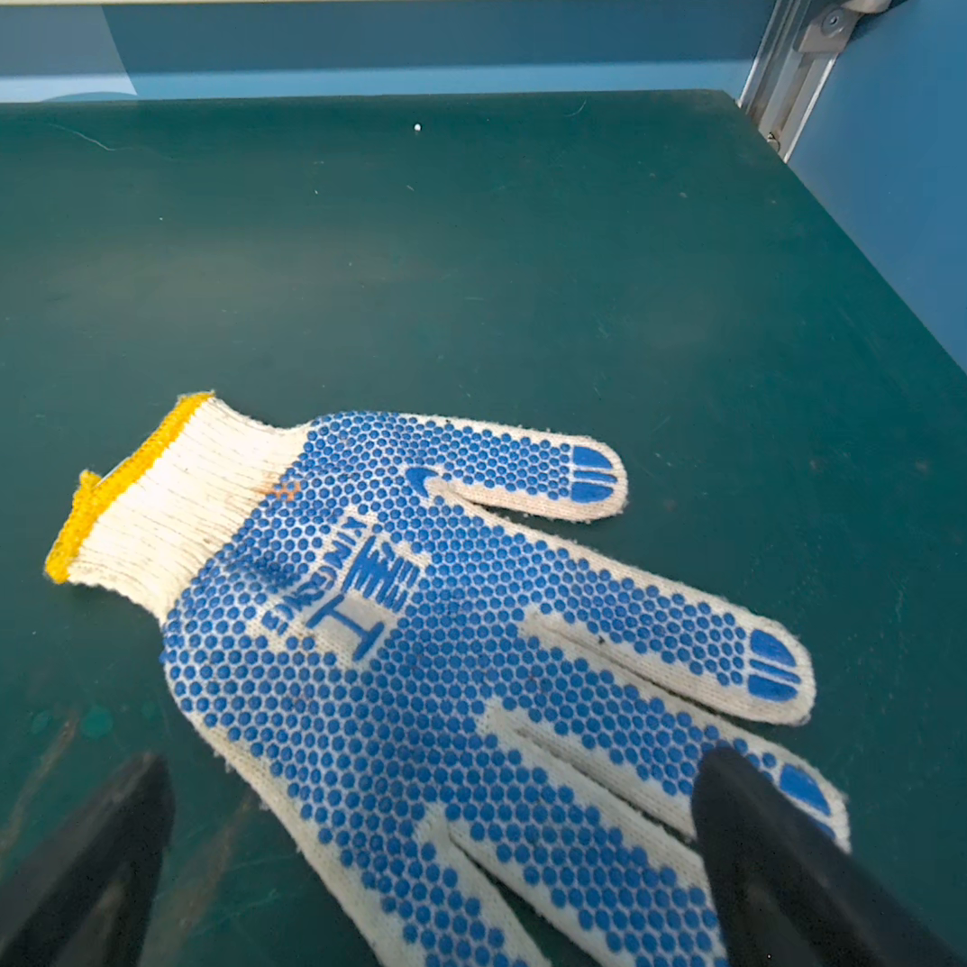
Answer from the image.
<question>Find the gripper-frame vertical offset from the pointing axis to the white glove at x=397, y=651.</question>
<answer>0.037 metres down</answer>
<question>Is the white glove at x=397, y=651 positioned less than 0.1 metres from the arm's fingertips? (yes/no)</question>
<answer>Yes</answer>
